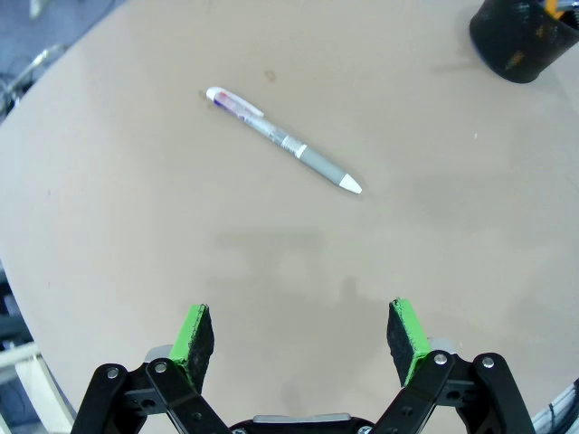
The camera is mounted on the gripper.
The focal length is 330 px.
Query: For the log: distance between the spot at pixel (500, 57) and the silver-grey pen near (281, 141)? Measure in millimeters.
Result: 193 millimetres
Query: distance from camera to the silver-grey pen near (281, 141)? Measure in millimeters.
Result: 233 millimetres
Query: How far away from the viewer does the spot at pixel (480, 89) sit? Measure in millimeters.
Result: 222 millimetres
Query: Length of the straight line joining the spot at pixel (552, 194) and the spot at pixel (480, 89)? Measure in millimeters.
Result: 109 millimetres
Query: How far apart, point to point, are the spot at pixel (168, 363) and the spot at pixel (12, 144)? Measure in millimeters.
Result: 362 millimetres
